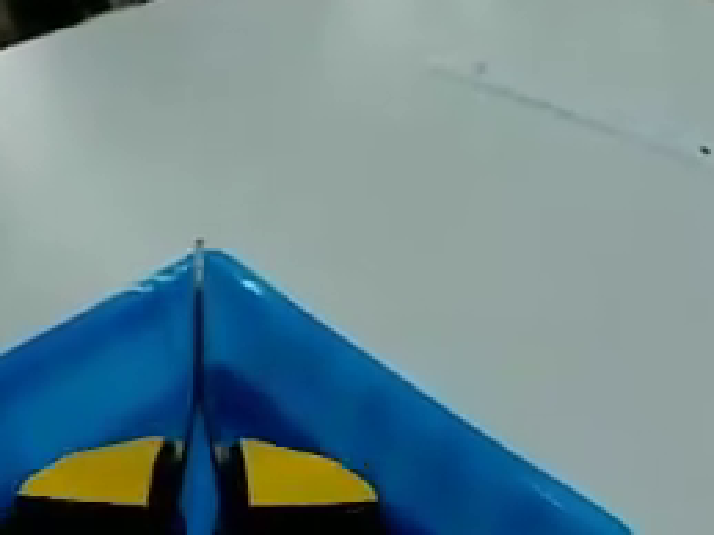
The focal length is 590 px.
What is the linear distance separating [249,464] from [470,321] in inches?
6.41

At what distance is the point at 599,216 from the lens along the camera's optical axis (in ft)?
1.00

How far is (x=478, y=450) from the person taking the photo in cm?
14.2

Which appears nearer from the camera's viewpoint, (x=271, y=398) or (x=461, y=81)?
(x=271, y=398)

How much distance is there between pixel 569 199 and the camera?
0.32 metres

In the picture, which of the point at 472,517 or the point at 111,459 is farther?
the point at 472,517

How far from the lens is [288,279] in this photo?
26.9 centimetres

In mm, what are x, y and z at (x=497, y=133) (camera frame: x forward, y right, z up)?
(380, 97, 85)

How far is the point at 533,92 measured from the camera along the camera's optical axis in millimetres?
431

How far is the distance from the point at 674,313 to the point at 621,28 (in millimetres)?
450

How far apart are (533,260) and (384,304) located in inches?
3.15

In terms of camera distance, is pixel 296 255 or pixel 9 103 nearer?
pixel 296 255

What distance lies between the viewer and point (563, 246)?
0.29 meters

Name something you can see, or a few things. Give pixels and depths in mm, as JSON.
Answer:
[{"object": "container", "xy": [436, 492], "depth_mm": 157}, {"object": "tweezers", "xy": [197, 332], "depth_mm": 197}]

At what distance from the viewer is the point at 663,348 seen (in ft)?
0.76

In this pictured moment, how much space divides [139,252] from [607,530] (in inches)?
9.66

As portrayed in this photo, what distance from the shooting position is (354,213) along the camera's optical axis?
31.1 cm

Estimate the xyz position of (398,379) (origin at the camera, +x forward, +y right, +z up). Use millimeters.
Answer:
(158, 12, -30)
